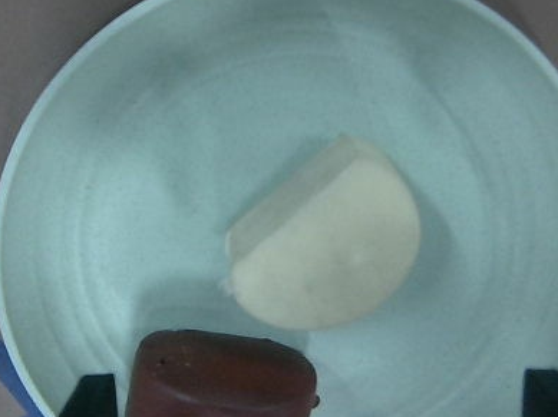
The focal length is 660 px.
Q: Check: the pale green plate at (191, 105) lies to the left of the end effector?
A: Yes
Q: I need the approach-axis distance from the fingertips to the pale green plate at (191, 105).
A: 6.5 centimeters
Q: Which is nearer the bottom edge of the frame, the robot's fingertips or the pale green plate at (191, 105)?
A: The robot's fingertips
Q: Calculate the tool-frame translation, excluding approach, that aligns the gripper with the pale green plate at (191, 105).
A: Left by 3.6 centimeters, up by 6.6 centimeters
